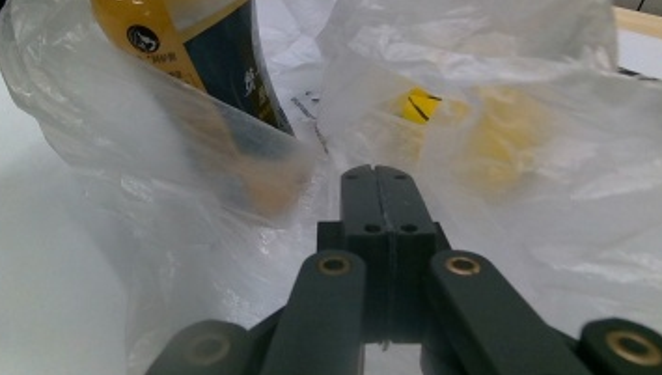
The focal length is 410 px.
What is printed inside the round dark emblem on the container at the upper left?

An animal that looks like a horse

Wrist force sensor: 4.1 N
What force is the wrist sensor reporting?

The wrist sensor is reporting 4.1 N.

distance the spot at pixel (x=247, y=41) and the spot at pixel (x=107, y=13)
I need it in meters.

0.050 meters

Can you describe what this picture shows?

A black robot gripper with closed fingers points toward crumpled translucent plastic bags, with an orange and dark-labelled container at the upper left and something yellow showing through the plastic on the right.

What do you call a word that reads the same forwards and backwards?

A word that reads the same in both directions is called a palindrome.

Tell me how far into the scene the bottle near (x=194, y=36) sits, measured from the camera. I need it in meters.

0.145 meters

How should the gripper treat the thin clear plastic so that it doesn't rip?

Pinch gently and pull slowly

